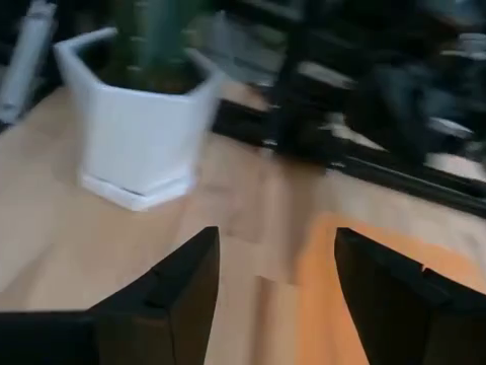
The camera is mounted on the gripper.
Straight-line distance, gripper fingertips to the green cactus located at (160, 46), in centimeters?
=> about 23.3 centimeters
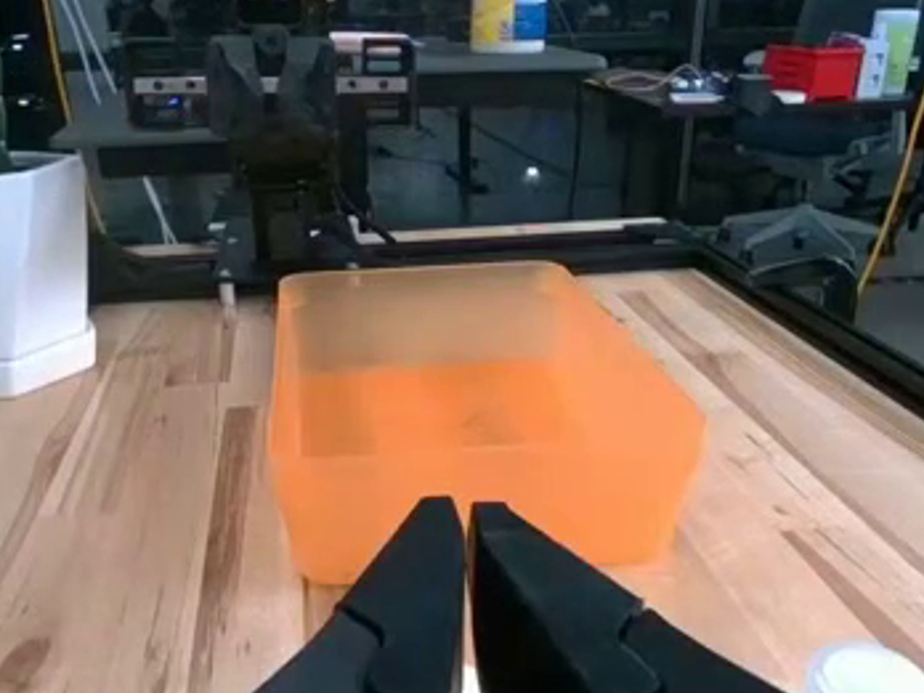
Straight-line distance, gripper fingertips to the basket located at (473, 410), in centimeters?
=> about 42.1 centimeters
